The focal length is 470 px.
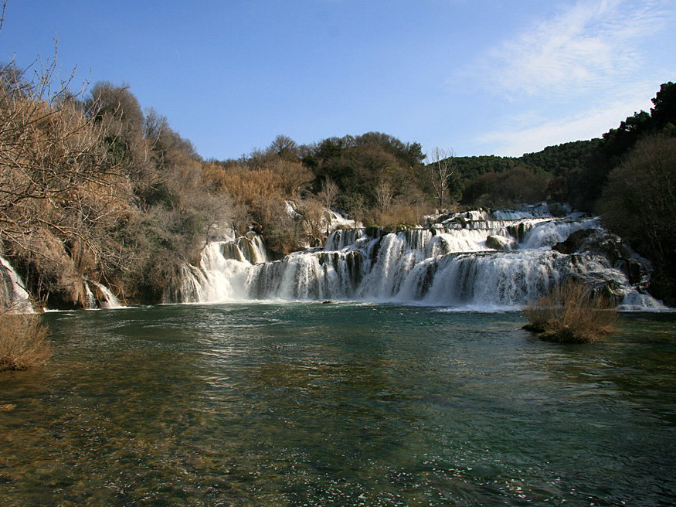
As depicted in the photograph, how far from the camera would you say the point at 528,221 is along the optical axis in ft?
86.3

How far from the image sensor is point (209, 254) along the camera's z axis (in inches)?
1105

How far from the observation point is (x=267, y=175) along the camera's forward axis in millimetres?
37382

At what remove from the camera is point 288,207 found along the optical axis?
35402 mm

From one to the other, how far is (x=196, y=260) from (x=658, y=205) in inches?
873

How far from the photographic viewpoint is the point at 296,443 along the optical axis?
519 cm

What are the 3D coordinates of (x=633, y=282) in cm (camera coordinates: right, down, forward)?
(1114, 109, 1779)

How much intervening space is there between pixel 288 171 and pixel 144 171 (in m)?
18.3

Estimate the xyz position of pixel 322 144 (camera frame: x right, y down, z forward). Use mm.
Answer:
(-1656, -11699, 50226)

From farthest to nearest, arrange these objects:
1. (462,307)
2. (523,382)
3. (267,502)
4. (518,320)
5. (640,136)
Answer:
(640,136) → (462,307) → (518,320) → (523,382) → (267,502)

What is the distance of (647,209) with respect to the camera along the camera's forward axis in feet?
61.5

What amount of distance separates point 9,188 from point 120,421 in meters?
3.02

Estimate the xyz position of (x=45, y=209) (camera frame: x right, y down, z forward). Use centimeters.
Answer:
(-362, -55, 578)

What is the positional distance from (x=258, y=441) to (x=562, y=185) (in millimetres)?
55460

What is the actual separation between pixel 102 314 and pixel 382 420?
1621 centimetres

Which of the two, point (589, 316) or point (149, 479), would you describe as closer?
point (149, 479)

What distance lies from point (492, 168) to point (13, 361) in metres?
79.1

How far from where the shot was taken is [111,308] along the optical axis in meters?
21.2

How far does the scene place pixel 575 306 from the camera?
36.1ft

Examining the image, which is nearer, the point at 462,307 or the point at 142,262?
the point at 462,307

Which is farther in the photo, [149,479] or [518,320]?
[518,320]

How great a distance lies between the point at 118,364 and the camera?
9.12 metres

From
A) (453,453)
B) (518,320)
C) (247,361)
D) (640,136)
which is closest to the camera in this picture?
(453,453)
